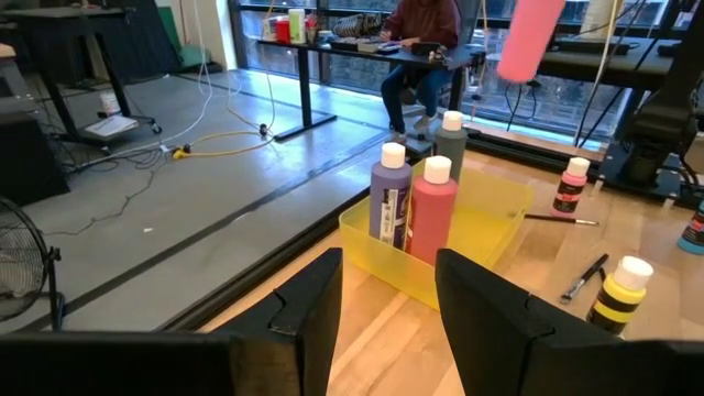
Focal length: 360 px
- Give the lateral move that would center the gripper on the purple bottle. Measure in cm.
- right: 3.2 cm
- How far in the gripper's pointing direction does the purple bottle lie beyond the fingertips in cm?
- 30.6 cm
